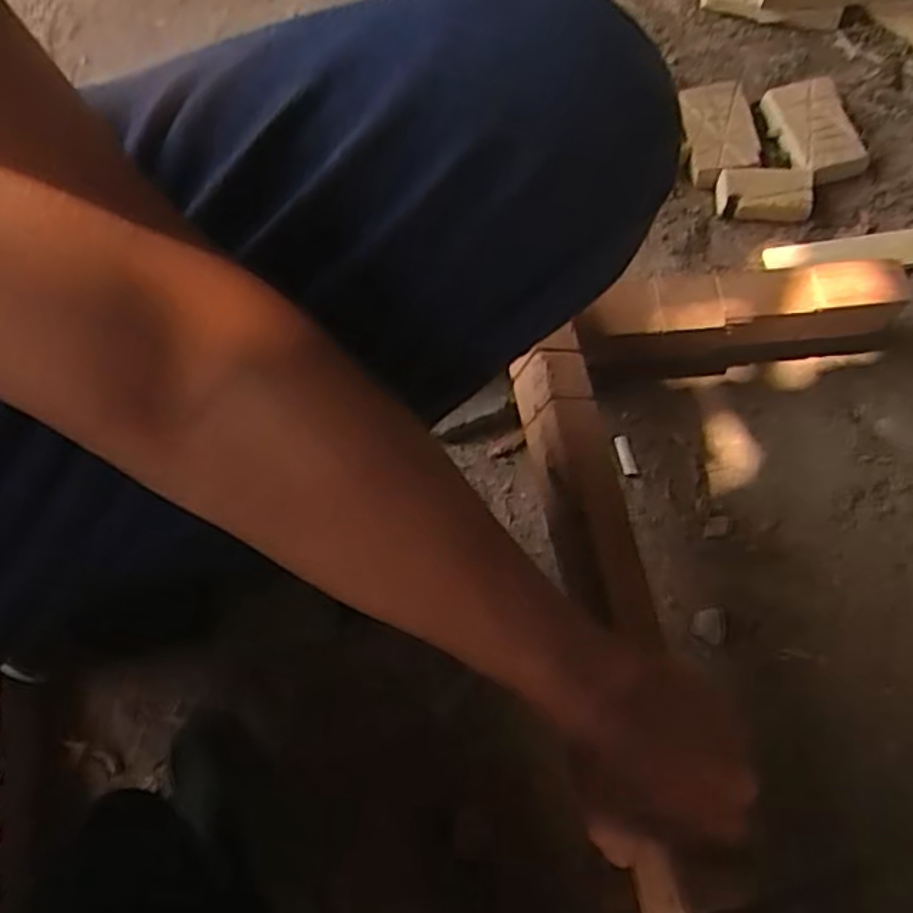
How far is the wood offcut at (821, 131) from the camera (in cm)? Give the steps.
Opposite edges: (789, 83), (837, 181)
Physical span ≈ 9.1 cm
Span in pixels = √((837 - 789)² + (181 - 83)²) = 109 px
Focal length ≈ 820 px
Depth = focal length × physical span / span in pixels = 820 × 9.1 / 109 = 68.5 cm
